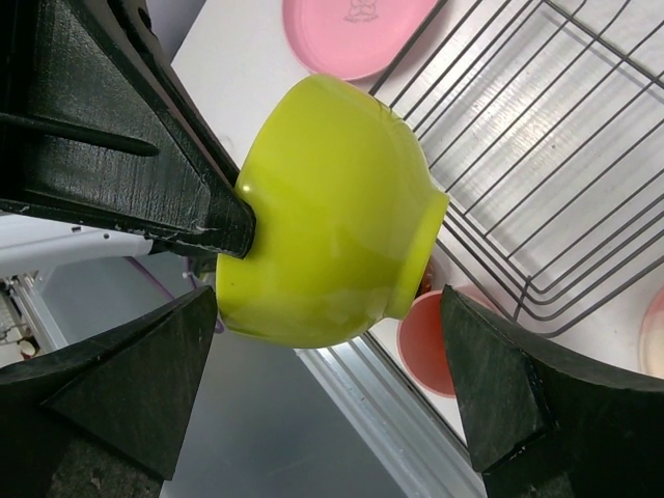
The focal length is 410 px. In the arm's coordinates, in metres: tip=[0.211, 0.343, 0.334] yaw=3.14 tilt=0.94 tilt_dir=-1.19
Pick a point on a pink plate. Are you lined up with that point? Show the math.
Pink plate: at (344, 38)
Going straight down, the gripper lands at: (326, 297)
Offset right in the picture ≈ -0.152 m, ignoring height (the point only appears right of the landing spot because of the viewpoint)
Offset up in the picture ≈ 0.260 m
Picture right, in the arm's axes = (cos(yaw), sin(yaw)) = (cos(3.14), sin(3.14)) = (-1.000, 0.002)
Picture up, in the arm's axes = (-sin(yaw), cos(yaw)) = (-0.002, -1.000)
Move = offset right * picture right + offset up * picture up = -0.152 * (-1.000, 0.002) + 0.260 * (-0.002, -1.000) = (0.151, -0.260) m
Goal = tip + move = (0.211, 0.343) + (0.151, -0.260) = (0.362, 0.083) m
Length of the move = sqrt(0.151^2 + (-0.260)^2) = 0.301 m
Lined up (within 0.02 m)? 0.301 >= 0.02, so no
